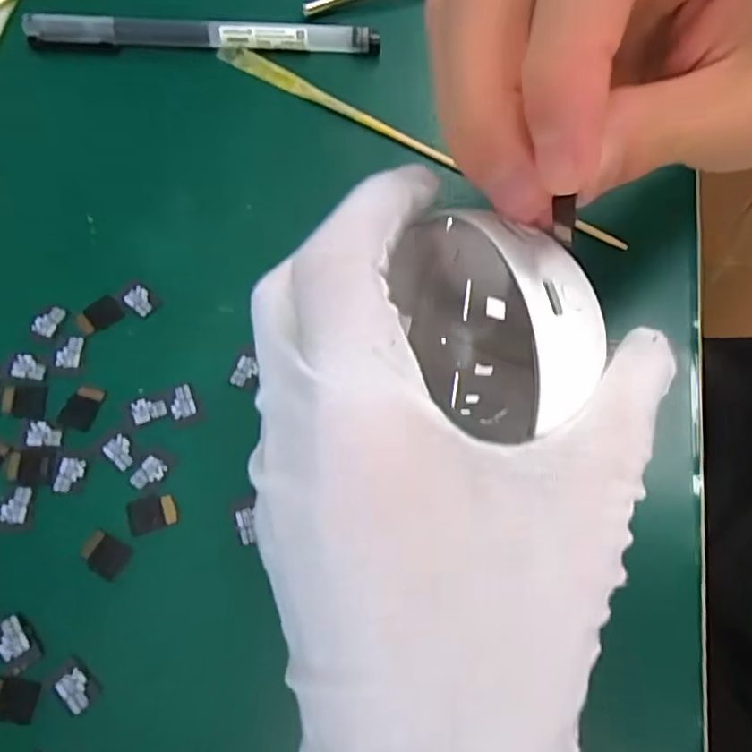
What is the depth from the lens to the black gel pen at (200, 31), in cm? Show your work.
Edge pixels: (21, 27), (379, 42)
Physical size across the view ≈ 15.3 cm
Size in the image = √((379 − 21)² + (42 − 27)²) = 358 px
Focal length ≈ 610 px
Depth = focal length × physical size / size in the image = 610 × 15.3 / 358 = 26.1 cm
